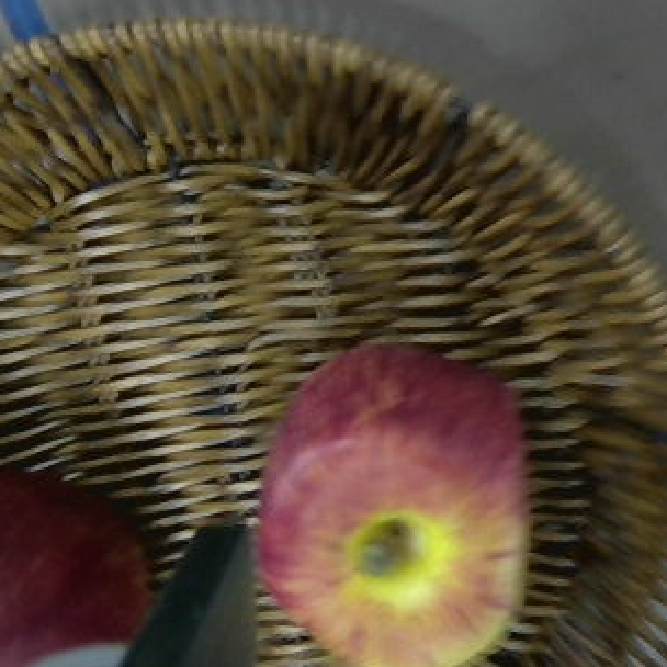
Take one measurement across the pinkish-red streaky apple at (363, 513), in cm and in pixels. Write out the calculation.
Actual size ~ 5.9 cm
Endpoints: (262, 513), (527, 513)
Size in the image = 527 - 262 = 265 px
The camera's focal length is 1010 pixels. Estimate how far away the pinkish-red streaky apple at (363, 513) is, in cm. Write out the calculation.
Distance from the camera = focal length * actual size / size in the image = 1010 * 5.9 / 265 = 22.5 cm
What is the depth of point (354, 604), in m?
0.22
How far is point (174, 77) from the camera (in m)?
0.24
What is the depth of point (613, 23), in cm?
25.1
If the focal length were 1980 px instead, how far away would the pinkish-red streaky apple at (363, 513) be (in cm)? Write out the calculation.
Distance from the camera = focal length * actual size / size in the image = 1980 * 5.9 / 265 = 44.1 cm
